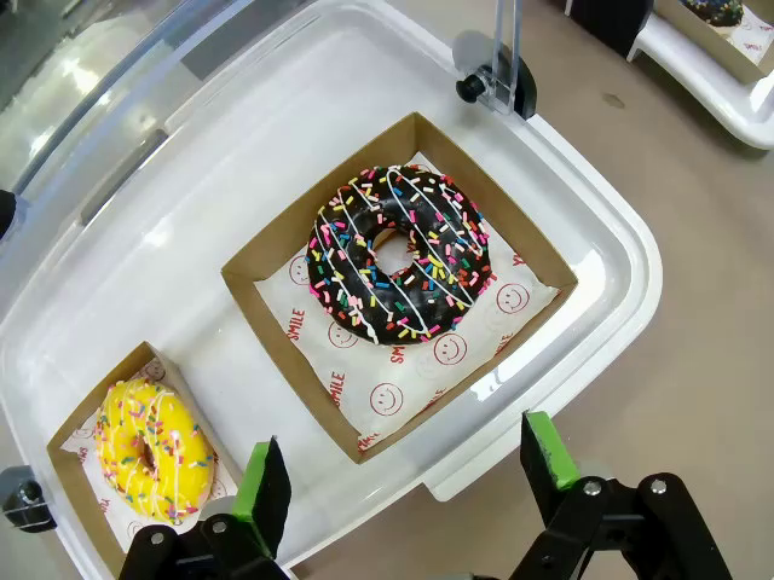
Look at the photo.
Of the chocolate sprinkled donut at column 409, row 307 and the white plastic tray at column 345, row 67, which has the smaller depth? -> the chocolate sprinkled donut
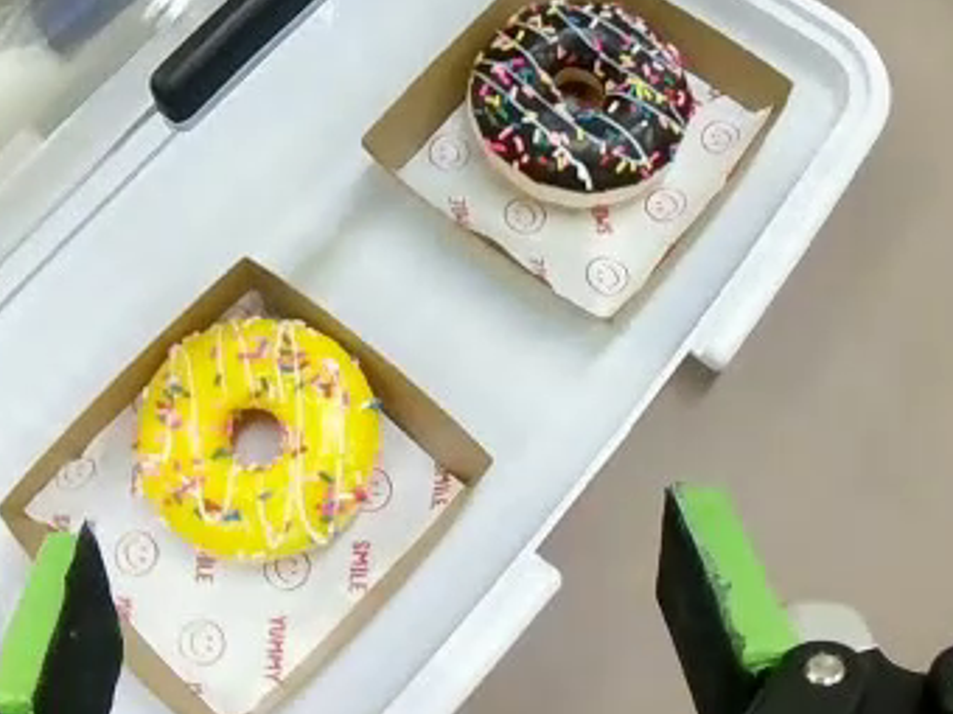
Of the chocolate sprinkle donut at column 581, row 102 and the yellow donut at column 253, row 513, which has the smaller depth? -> the yellow donut
